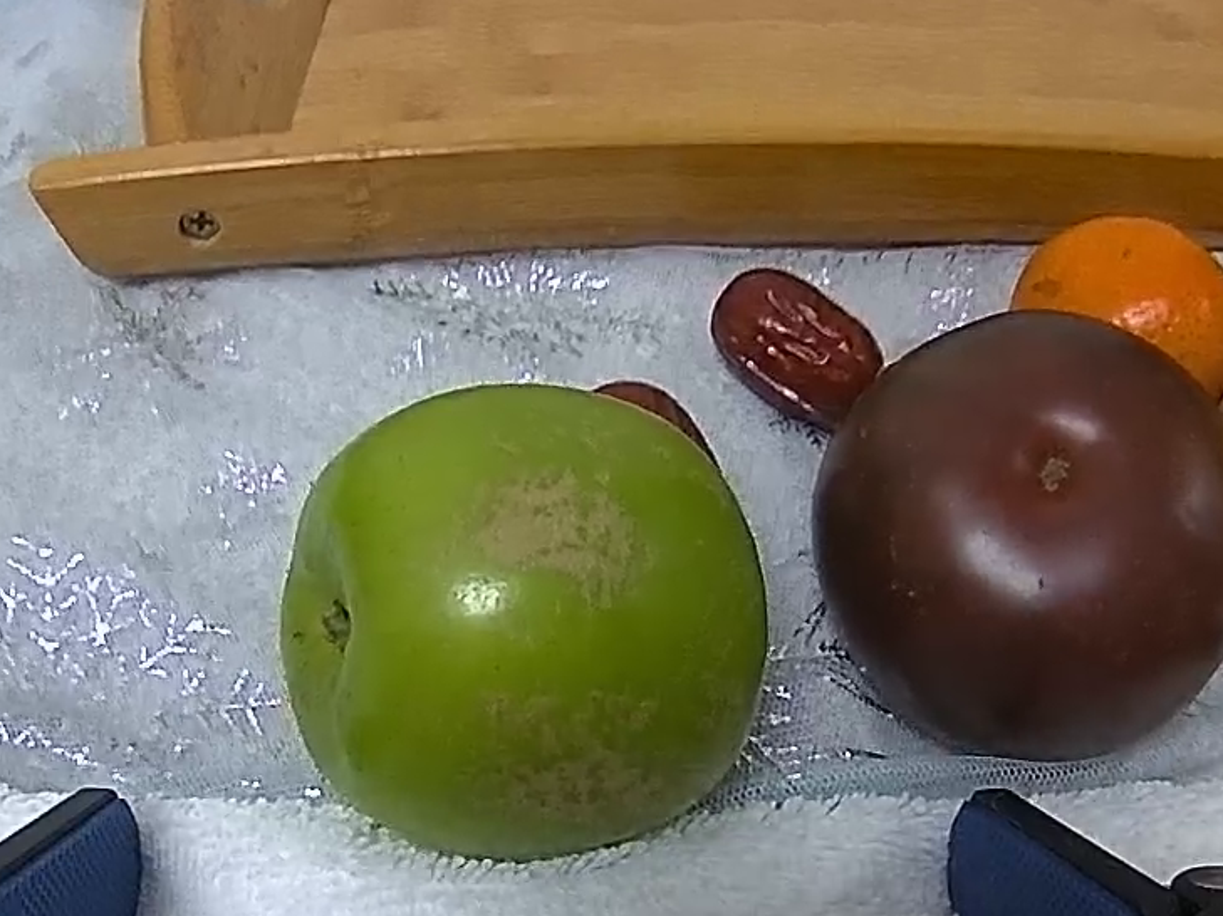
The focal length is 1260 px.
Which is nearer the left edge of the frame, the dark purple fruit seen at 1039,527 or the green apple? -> the green apple
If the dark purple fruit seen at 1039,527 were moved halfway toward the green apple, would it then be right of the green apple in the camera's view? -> yes
